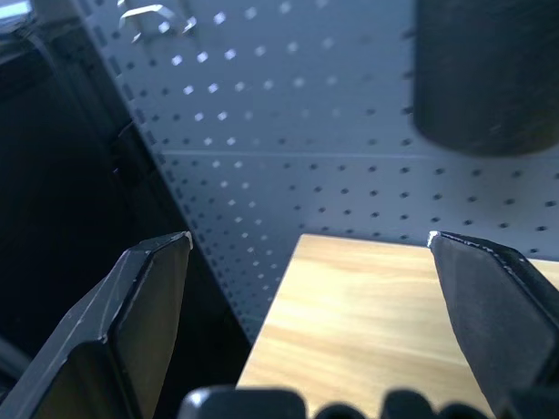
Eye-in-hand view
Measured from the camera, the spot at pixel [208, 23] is 11.4 inches away.
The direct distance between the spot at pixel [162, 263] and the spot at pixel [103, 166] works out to 17.3 inches.
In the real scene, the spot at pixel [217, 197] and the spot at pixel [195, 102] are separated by 4.9 inches, point to point.
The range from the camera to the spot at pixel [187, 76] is 13.2 inches.
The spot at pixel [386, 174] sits 13.2 inches from the camera.
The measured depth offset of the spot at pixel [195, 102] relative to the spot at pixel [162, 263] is 10.8 inches.
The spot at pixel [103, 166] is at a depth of 18.4 inches.
